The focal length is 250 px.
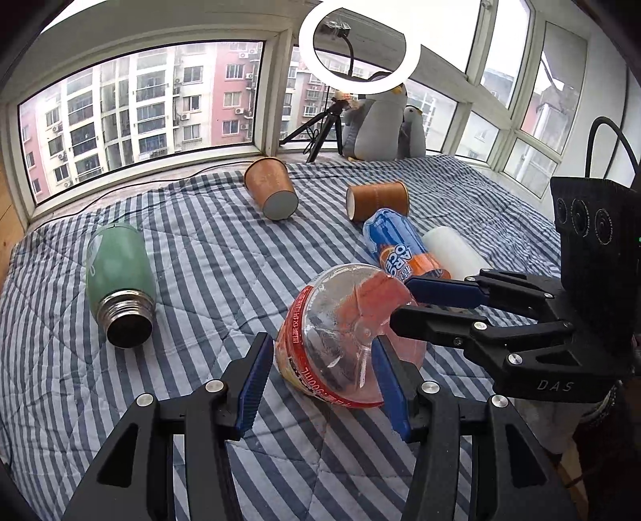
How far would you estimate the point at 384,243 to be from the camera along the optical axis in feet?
0.92

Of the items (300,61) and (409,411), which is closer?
(409,411)

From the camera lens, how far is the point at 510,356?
8.0 cm

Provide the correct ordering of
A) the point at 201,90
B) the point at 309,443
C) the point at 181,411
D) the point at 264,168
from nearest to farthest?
the point at 181,411 < the point at 309,443 < the point at 264,168 < the point at 201,90

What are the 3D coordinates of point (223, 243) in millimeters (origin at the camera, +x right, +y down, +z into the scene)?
(-127, -39, 299)

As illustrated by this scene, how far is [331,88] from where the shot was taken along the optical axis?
46.0 cm

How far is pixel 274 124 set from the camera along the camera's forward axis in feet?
1.72

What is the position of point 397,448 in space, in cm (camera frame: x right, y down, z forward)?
(6.2, 14.4, 15.9)

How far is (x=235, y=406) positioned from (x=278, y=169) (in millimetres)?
342

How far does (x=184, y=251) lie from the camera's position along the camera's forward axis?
0.28 m

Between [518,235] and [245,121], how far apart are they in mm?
788

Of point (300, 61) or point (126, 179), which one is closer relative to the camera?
point (126, 179)

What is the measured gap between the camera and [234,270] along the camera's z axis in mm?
271

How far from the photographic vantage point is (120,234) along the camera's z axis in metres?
0.19

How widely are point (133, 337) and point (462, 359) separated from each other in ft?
1.08

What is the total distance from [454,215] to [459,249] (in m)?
0.29

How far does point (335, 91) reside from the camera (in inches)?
18.41
